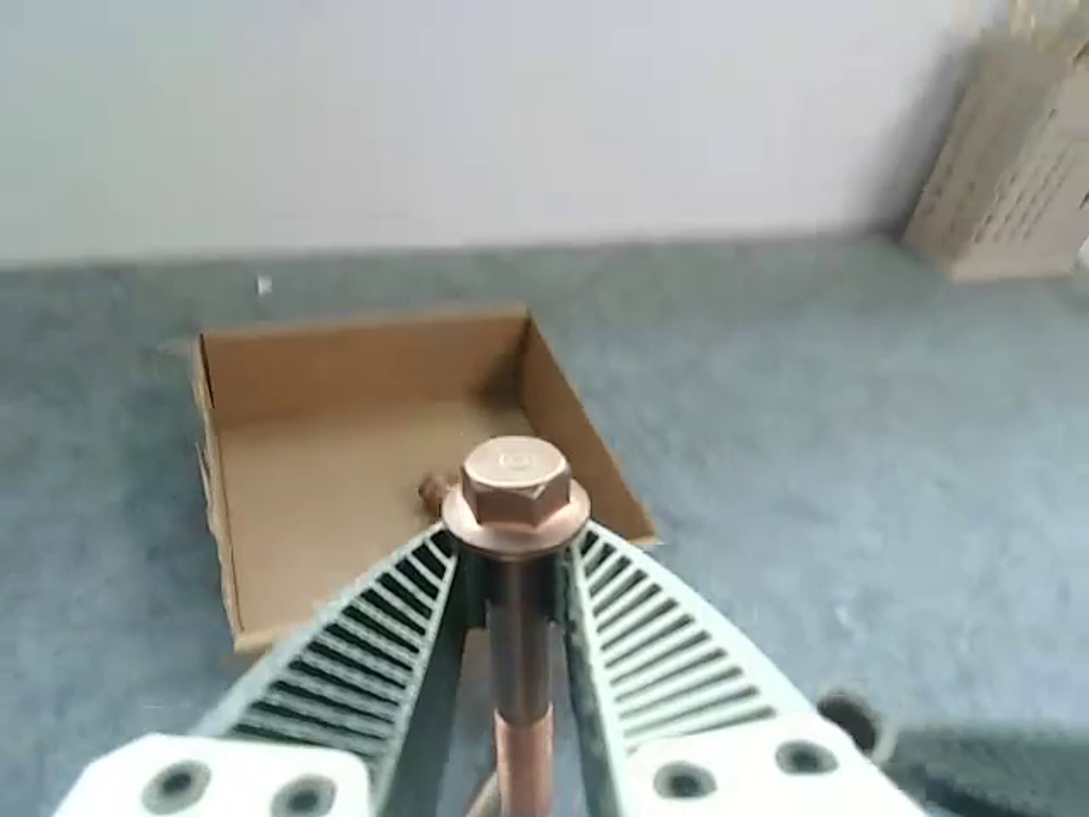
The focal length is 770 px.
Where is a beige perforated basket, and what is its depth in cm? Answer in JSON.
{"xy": [1004, 203], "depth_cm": 55.7}
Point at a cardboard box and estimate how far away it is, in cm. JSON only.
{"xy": [330, 417], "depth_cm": 37.6}
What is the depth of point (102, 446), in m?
0.345
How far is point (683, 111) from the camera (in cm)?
49.9
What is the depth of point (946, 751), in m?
0.148
